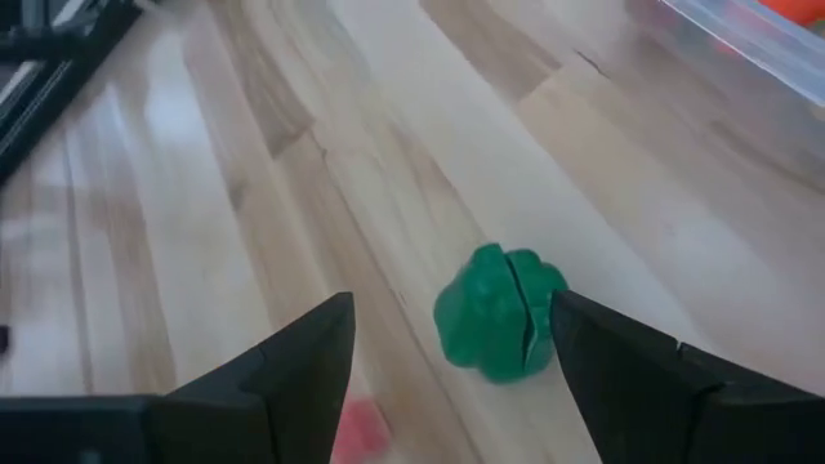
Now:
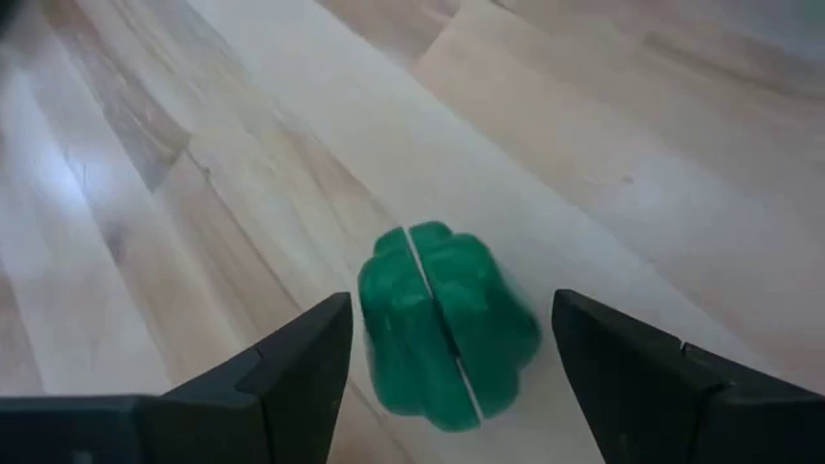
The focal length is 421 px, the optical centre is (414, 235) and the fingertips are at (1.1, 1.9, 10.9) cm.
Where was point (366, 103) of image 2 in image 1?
[471, 126]
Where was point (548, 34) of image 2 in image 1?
[633, 102]
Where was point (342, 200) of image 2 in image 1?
[435, 198]
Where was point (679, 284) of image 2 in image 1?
[705, 325]
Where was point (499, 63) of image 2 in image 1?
[588, 117]
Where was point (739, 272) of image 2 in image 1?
[750, 324]
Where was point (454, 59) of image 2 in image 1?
[552, 107]
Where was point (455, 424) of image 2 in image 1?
[499, 380]
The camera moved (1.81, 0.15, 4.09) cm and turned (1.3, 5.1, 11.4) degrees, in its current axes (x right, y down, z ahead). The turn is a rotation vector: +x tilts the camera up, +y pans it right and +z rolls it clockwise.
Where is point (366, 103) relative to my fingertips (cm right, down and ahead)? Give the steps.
In image 1: (471, 126)
Lens distortion: small
Without the rotation = (471, 126) rotated by (-1.3, -5.1, -11.4) degrees = (412, 131)
Disparity in x = 412 - 366 = 46 px
Pixels from centre = 412 - 414 = -2 px
Depth = (focal length · move right - pixels from centre · move ahead) / disparity = (421 · 1.81 - (-2) · 4.09) / 46 = (762.01 - (-8.18)) / 46 = 770.19 / 46 = 16.7 cm
Right of the camera = (x - centre x) · depth / focal length = (366 - 414) · 16.7 / 421 = -1.9 cm
Down from the camera = (y - centre y) · depth / focal length = (103 - 235) · 16.7 / 421 = -5.2 cm
From the fingertips = (right, down, depth) - fingertips = (-1.9, -5.2, 16.7) - (1.1, 1.9, 10.9) = (-3.0, -7.1, 5.8) cm
Between the fingers? no
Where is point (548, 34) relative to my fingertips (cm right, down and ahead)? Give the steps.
In image 1: (633, 102)
Lens distortion: small
Without the rotation = (633, 102) rotated by (-1.3, -5.1, -11.4) degrees = (558, 82)
Disparity in y = 82 - 34 = 48 px
Pixels from centre = 82 - 235 = -153 px
Depth = (focal length · move down - pixels from centre · move ahead) / disparity = (421 · 0.15 - (-153) · 4.09) / 48 = (63.15 - (-625.77)) / 48 = 688.92 / 48 = 14.4 cm
Right of the camera = (x - centre x) · depth / focal length = (548 - 414) · 14.4 / 421 = 4.6 cm
Down from the camera = (y - centre y) · depth / focal length = (34 - 235) · 14.4 / 421 = -6.9 cm
From the fingertips = (right, down, depth) - fingertips = (4.6, -6.9, 14.4) - (1.1, 1.9, 10.9) = (3.5, -8.8, 3.5) cm
Between the fingers? no
